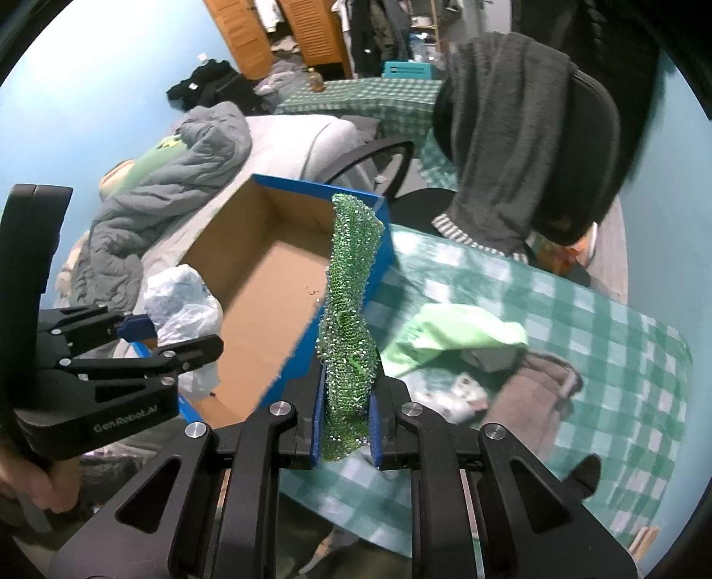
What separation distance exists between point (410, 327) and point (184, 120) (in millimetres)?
1389

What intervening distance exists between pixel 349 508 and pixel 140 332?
0.272 m

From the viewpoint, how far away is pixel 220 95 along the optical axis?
4.489 ft

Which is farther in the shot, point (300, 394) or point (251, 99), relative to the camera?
point (251, 99)

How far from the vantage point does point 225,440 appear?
2.64 inches

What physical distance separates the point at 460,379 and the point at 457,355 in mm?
34

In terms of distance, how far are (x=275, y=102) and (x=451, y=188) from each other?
1428mm

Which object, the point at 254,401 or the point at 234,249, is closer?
the point at 254,401

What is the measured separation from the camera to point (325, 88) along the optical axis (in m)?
1.562

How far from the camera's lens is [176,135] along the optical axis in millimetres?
1176

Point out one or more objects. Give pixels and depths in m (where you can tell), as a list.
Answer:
- light green cloth [459,330]: 0.251 m
- glittery green scrub cloth [352,312]: 0.105 m
- brown-grey mitten [530,388]: 0.206 m
- green checked tablecloth [601,339]

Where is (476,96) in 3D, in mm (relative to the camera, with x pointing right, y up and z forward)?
(281, 410, 430)

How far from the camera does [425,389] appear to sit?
28.0 centimetres

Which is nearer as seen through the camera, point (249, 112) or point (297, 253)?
point (297, 253)

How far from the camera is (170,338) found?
0.146 meters

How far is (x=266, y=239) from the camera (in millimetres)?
449

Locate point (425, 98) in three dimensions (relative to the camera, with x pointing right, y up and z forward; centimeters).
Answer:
(43.6, 102.9, 117.7)

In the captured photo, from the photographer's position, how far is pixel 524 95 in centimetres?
34.2
